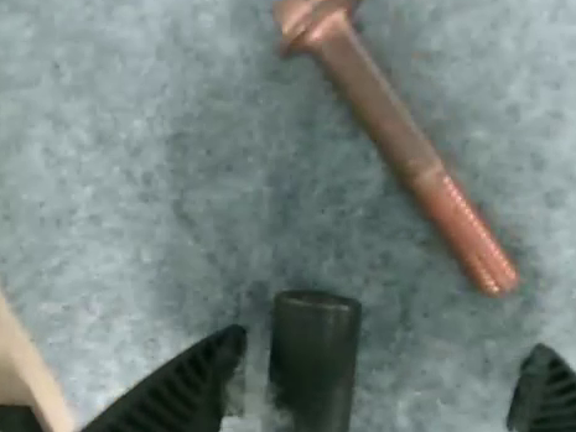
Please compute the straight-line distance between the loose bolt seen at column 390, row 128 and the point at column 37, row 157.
3.0 inches.
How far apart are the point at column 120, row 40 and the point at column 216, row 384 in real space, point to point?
2.9 inches.
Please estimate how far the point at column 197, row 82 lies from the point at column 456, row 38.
2.2 inches.
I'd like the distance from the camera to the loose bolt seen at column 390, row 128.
4.4 inches.
